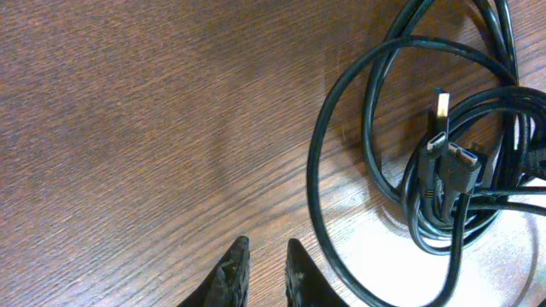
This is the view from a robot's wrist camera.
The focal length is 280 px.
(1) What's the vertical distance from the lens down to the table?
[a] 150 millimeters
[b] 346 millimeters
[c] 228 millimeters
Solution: a
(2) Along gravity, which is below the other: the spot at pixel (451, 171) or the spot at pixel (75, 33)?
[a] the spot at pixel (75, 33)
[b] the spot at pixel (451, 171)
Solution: a
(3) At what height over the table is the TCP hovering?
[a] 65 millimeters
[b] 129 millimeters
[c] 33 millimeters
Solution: a
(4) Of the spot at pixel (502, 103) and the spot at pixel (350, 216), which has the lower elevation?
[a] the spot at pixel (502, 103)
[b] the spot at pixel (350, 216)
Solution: b
